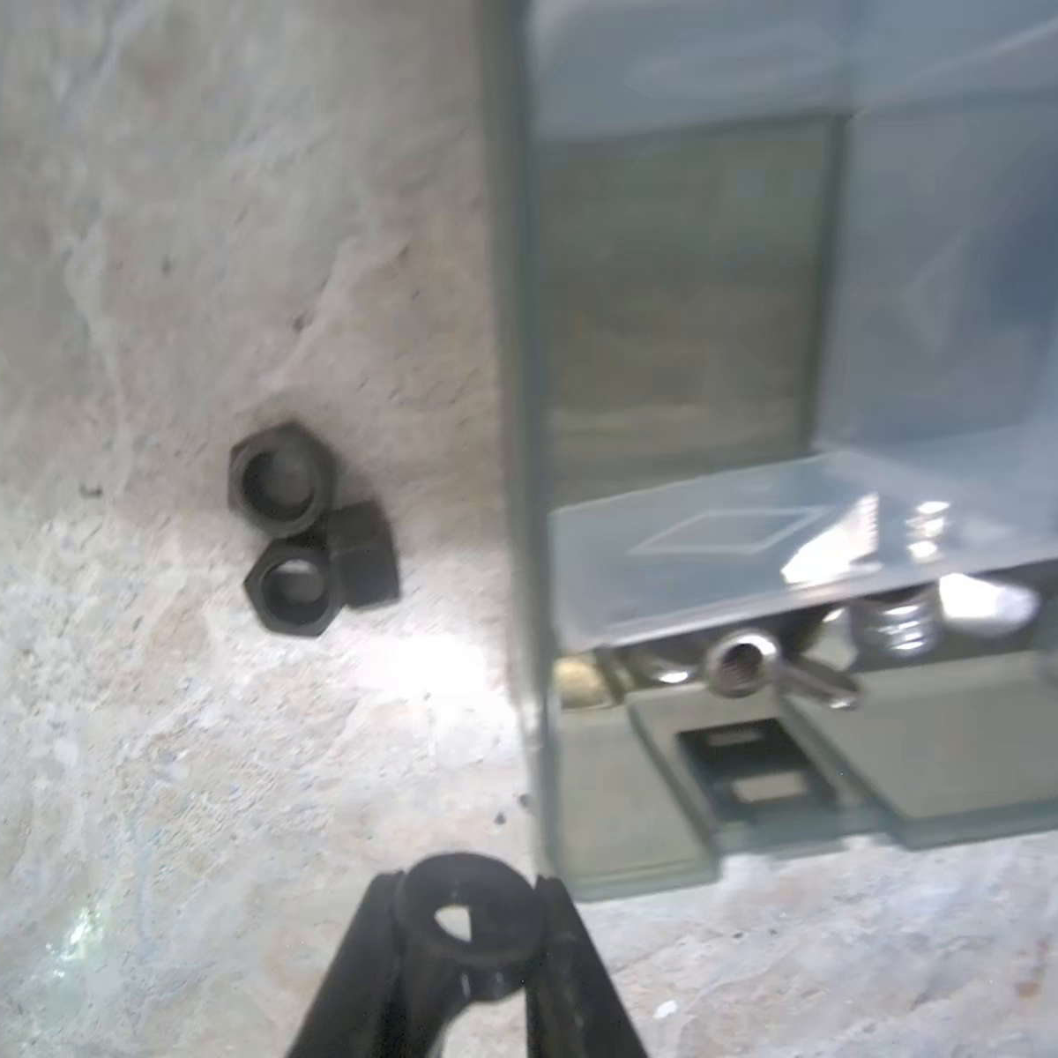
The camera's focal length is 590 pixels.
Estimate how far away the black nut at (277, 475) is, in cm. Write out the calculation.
Actual size ≈ 2.2 cm
Opposite edges: (238, 444), (325, 512)
Size in the image = √((325 - 238)² + (512 - 444)²) = 110 px
Depth = focal length · actual size / size in the image = 590 · 2.2 / 110 = 11.8 cm
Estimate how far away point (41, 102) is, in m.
0.107
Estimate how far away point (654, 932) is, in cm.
19.3
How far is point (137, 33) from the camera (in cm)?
10.5
